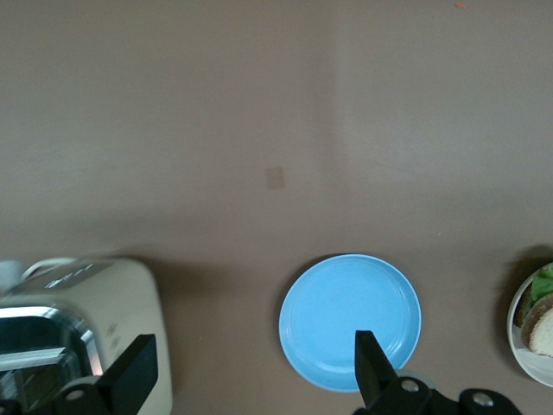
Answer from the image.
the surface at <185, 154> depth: 450 millimeters
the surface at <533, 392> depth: 514 millimeters
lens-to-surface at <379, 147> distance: 462 millimeters
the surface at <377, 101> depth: 456 millimeters
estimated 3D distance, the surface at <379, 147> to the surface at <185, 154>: 266 millimeters
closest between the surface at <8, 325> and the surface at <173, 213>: the surface at <8, 325>
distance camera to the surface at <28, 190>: 444 millimeters
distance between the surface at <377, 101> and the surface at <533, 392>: 504 millimeters
